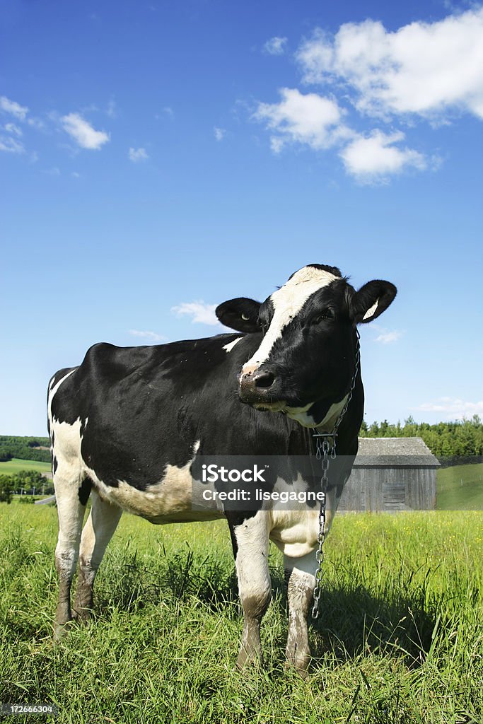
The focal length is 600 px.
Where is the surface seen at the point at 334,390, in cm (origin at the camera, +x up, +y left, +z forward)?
(-20, -63, 409)

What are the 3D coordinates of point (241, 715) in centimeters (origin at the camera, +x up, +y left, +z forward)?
(-222, 0, 374)

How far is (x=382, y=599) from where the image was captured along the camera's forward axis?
19.0 ft

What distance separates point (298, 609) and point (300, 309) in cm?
226

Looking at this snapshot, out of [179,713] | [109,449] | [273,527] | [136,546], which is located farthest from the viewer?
[136,546]

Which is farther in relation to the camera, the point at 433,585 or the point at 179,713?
the point at 433,585

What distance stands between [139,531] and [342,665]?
27.8 ft

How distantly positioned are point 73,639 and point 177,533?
247 inches

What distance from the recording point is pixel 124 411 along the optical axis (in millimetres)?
5645

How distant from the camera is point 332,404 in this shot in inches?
164

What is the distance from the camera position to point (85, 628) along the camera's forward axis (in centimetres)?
528

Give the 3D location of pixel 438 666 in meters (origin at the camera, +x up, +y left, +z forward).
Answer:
(-2.34, -1.52, 4.60)

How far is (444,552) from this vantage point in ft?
26.3

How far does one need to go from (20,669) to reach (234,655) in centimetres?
156

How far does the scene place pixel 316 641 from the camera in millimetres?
4922

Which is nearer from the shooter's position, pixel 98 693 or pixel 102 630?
pixel 98 693

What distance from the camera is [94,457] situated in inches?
229

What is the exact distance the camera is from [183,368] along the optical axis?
215 inches

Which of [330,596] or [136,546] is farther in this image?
[136,546]

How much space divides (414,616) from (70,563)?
3383 millimetres

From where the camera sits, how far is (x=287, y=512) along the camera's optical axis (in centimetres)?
434

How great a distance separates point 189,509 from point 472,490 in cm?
3286

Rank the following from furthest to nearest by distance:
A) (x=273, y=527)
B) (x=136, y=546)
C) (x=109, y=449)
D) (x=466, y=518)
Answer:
(x=466, y=518), (x=136, y=546), (x=109, y=449), (x=273, y=527)
